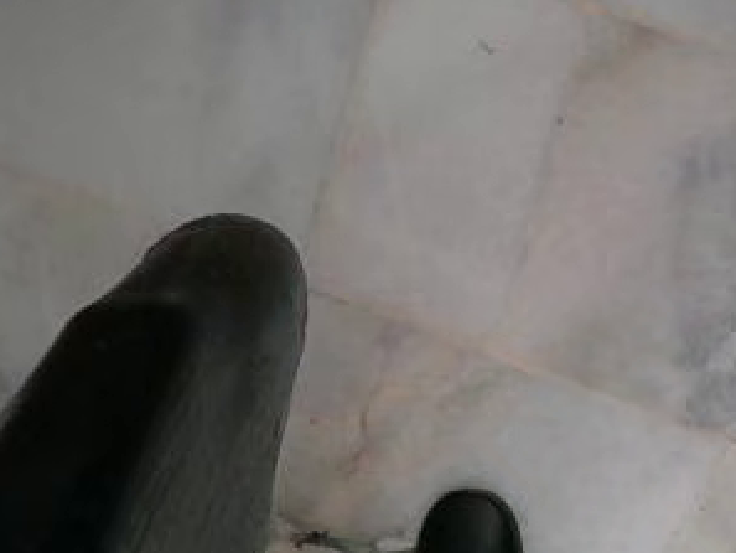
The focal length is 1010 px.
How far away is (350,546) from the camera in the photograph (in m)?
0.68

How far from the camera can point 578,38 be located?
27.06 inches

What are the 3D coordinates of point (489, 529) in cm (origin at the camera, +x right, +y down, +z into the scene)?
(8.0, 16.4, 64.5)

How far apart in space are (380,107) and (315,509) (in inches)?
10.95

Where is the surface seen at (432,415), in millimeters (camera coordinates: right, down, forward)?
(45, 94, 675)

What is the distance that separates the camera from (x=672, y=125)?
0.67 meters

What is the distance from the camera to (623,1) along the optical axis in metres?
0.68

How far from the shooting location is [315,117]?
2.357ft

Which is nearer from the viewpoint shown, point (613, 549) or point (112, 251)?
point (613, 549)

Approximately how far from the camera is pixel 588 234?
66.8 cm

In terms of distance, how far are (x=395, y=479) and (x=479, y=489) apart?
0.06 metres

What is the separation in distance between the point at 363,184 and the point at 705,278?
244 mm

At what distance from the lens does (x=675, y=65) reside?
67.1 centimetres

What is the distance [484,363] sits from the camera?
0.67m

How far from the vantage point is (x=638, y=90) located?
67.4cm

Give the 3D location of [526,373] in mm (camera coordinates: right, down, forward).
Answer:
(107, 66, 665)

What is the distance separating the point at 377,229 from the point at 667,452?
0.25 meters

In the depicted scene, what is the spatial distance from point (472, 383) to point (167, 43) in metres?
0.33

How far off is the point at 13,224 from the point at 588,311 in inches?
16.24
